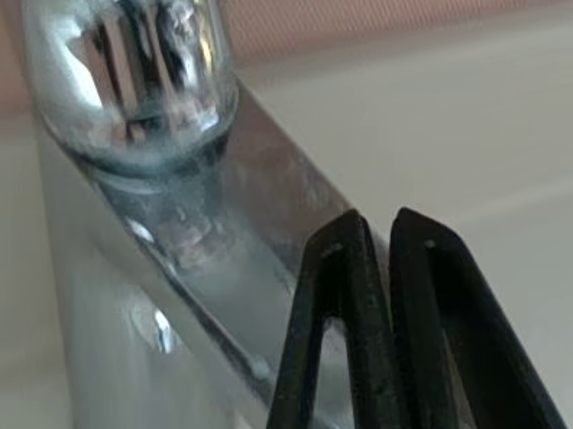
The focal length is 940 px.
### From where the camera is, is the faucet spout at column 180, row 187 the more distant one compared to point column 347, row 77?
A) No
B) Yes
A) No

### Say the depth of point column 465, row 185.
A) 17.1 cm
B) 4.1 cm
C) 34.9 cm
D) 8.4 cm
C) 34.9 cm

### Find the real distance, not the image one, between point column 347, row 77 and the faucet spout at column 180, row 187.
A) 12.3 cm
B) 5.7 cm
A) 12.3 cm

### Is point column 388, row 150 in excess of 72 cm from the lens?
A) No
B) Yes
A) No

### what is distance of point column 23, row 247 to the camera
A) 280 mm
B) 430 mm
A) 280 mm

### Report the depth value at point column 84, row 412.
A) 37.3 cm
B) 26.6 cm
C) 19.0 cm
B) 26.6 cm

